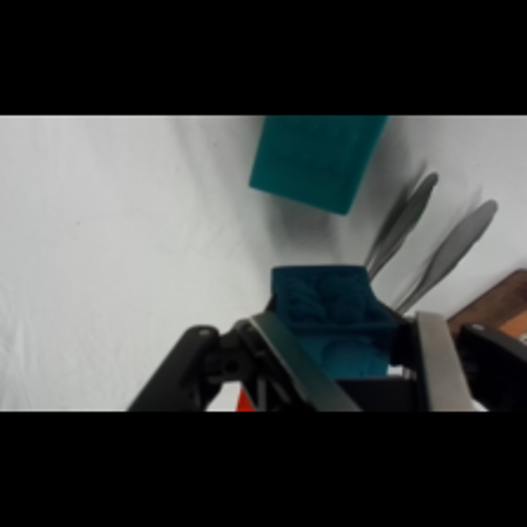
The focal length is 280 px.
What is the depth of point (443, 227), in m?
0.243
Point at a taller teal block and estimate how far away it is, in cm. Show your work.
Location: (321, 161)
Endpoints: (264, 135), (365, 166)
Apparent span = sqrt((365 - 264)^2 + (166 - 135)^2) = 106 px
Real span: about 5.1 cm
Depth = focal length * real span / apparent span = 280 * 5.1 / 106 = 13.5 cm
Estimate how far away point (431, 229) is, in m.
0.245
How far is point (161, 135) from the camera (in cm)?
23.8
